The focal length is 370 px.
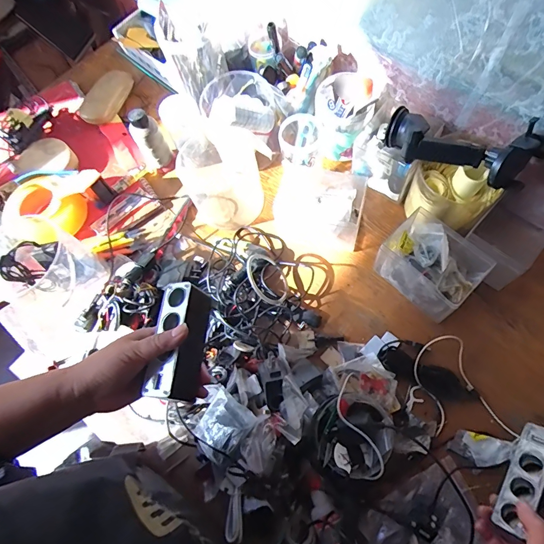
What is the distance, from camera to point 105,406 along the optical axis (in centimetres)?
36.2

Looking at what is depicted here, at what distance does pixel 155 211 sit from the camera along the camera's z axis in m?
0.690

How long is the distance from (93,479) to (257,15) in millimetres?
917

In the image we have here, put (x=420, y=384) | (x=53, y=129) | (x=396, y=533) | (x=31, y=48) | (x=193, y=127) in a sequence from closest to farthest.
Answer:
(x=396, y=533) < (x=420, y=384) < (x=193, y=127) < (x=53, y=129) < (x=31, y=48)

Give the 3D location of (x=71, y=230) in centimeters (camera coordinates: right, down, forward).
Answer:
(-36.5, -7.7, 69.0)

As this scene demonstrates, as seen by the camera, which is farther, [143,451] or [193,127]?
[193,127]

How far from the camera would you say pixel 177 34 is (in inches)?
23.66

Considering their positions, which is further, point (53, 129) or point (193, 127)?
point (53, 129)

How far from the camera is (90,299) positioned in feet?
1.958

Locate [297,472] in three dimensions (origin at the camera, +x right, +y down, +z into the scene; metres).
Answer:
(0.033, 0.260, 0.486)

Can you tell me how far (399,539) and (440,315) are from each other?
0.299 metres

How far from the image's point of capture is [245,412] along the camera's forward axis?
0.494 metres

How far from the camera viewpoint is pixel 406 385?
53.7cm

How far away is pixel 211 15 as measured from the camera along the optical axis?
800mm

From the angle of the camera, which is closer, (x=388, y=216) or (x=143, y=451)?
(x=143, y=451)

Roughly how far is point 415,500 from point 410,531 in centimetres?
3.5

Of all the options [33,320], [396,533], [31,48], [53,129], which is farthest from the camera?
[31,48]

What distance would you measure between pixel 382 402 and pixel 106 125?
2.487 ft

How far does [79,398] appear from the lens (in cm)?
34.8

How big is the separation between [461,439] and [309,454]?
0.208 meters

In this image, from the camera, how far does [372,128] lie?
0.624m

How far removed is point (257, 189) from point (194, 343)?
1.262ft

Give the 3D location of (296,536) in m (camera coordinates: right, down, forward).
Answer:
(0.032, 0.335, 0.478)
